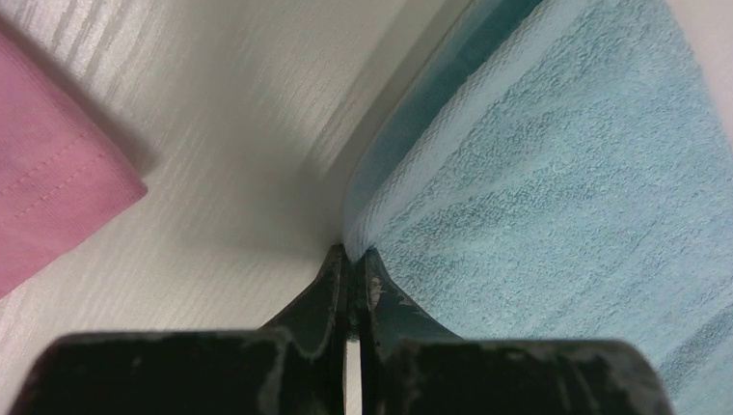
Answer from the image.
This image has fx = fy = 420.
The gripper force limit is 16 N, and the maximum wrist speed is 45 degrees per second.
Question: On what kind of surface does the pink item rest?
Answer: On a pale, wood-grained surface

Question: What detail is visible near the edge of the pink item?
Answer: A line of stitching runs along its edge.

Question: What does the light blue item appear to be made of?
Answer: Soft terry fabric

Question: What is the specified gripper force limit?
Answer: 16 N

Question: The towel at (572, 190): less than 9.4 cm from camera? (yes/no)
Answer: No.

